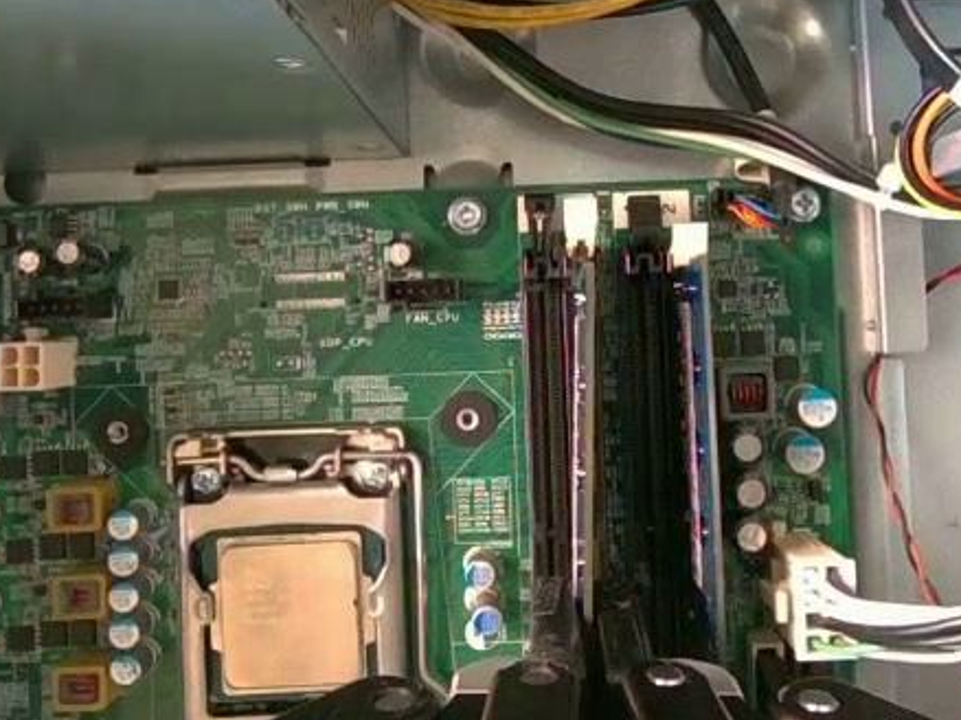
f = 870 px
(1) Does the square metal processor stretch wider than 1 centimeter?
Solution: Yes
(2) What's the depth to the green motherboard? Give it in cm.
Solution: Somewhere near 18.6 centimeters.
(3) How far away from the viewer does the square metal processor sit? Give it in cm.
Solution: It's about 18.0 centimeters away.
